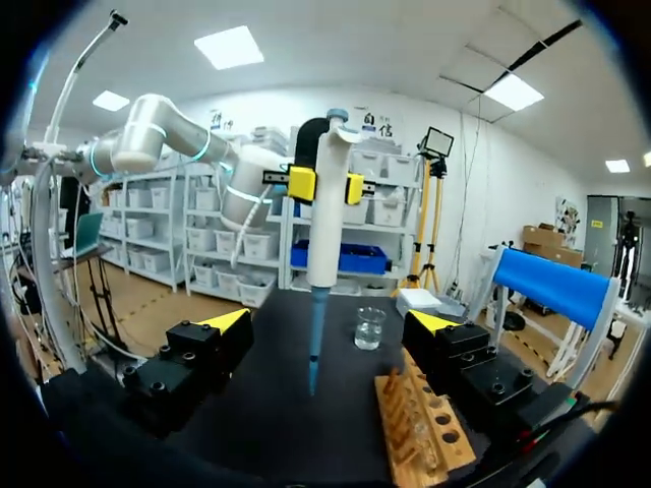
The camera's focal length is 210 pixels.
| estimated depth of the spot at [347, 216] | 5.9 feet |
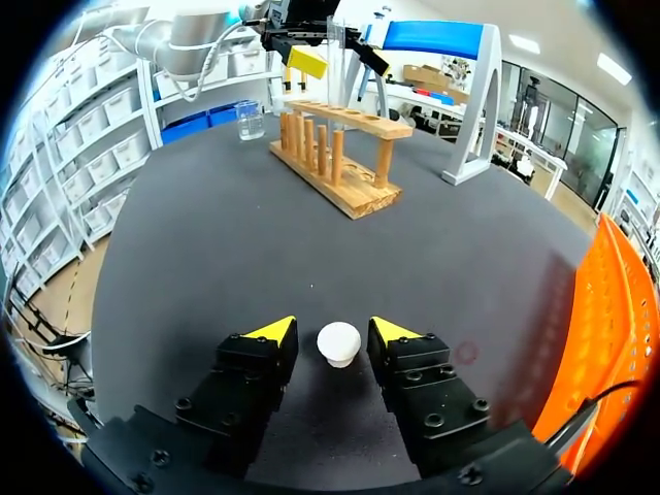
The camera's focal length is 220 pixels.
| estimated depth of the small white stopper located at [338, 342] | 0.3 feet |
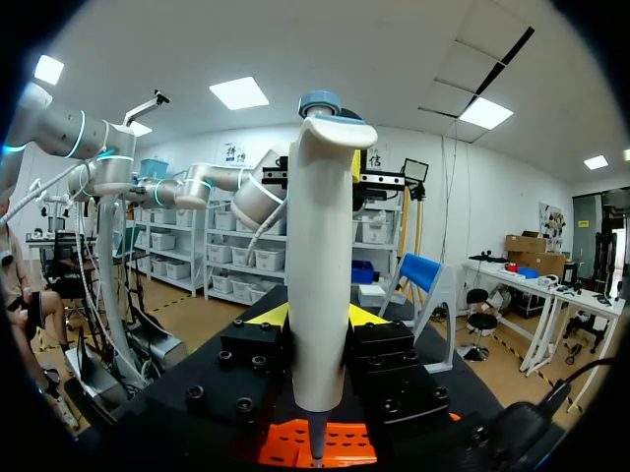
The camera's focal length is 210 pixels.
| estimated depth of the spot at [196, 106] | 7.1 feet |
